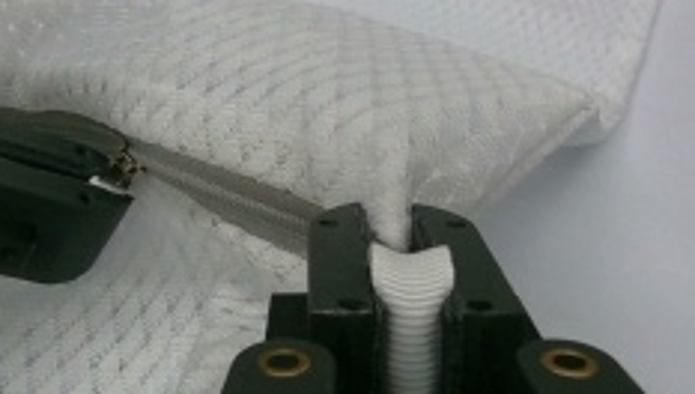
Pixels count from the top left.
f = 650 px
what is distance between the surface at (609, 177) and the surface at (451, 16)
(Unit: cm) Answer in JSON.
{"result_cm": 9.4}
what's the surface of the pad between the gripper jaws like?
ribbed with horizontal ridges
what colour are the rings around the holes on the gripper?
brass or gold
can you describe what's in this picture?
a dark gripper is at a fold of pale, textured mesh fabric with a grey zip, and another dark piece is at the left edge.
